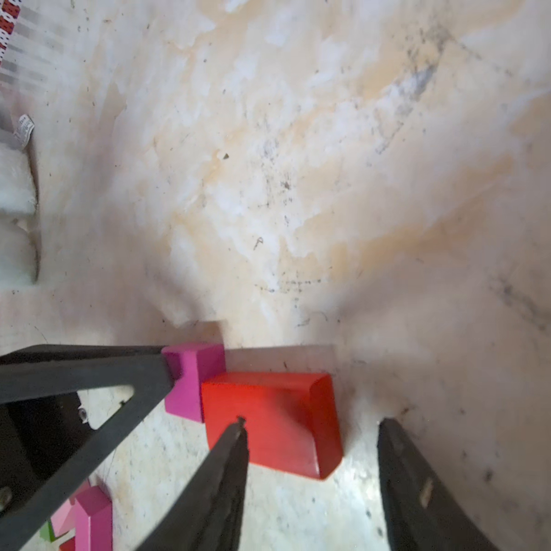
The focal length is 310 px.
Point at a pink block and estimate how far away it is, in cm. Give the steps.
Location: (92, 502)
Edges: (75, 518), (112, 518)
Span in pixels = 112 - 75 = 37 px
Actual span ≈ 2.7 cm
Distance from the camera = focal length * actual span / span in pixels = 310 * 2.7 / 37 = 22.6 cm
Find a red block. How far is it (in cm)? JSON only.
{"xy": [285, 404], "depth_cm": 10.8}
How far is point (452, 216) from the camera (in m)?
0.089
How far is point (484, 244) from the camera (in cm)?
8.4
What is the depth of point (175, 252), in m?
0.172
